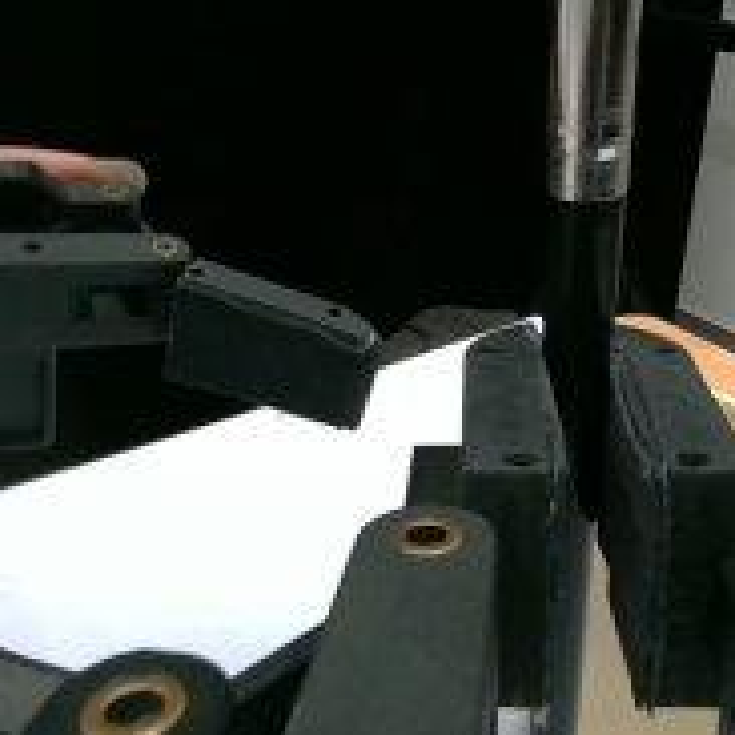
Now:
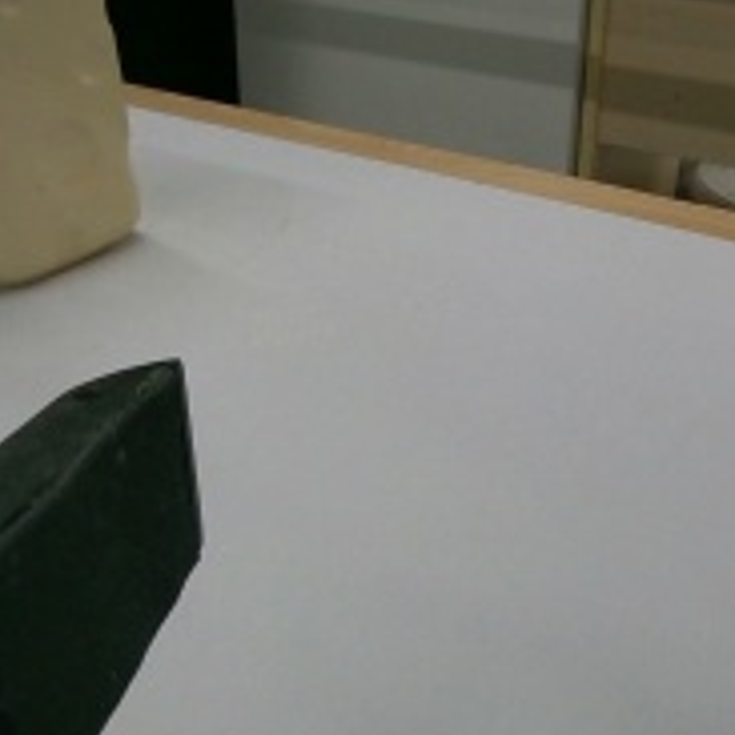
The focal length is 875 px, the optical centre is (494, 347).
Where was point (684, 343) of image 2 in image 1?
out of view
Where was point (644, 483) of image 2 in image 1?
out of view
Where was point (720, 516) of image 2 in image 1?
out of view
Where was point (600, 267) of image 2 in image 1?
out of view
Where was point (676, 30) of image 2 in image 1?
out of view
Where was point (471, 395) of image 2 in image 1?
out of view
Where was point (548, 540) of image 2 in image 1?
out of view
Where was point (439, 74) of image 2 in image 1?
out of view
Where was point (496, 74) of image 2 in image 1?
out of view
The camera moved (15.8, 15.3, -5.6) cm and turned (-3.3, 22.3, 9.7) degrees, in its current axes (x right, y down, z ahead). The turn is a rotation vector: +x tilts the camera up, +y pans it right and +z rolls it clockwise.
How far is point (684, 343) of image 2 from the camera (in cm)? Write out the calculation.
In image 1: out of view, so can't triangulate
Estimated depth ≈ 31.5 cm
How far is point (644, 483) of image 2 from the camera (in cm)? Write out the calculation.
In image 1: out of view, so can't triangulate
Estimated depth ≈ 24.4 cm
